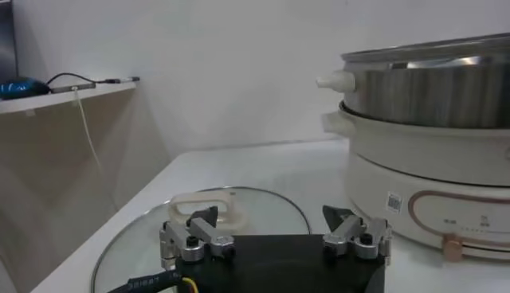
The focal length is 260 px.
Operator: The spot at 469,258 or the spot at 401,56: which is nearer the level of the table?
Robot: spot at 469,258
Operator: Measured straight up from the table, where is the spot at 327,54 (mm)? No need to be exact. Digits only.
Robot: 215
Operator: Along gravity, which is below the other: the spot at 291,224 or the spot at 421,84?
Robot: spot at 291,224
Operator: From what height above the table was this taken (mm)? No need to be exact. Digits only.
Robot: 231
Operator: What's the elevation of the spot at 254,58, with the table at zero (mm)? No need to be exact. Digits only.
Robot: 227
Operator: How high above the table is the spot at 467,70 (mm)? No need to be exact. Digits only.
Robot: 199
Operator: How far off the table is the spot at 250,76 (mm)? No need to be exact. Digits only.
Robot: 185
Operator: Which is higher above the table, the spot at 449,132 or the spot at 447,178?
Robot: spot at 449,132
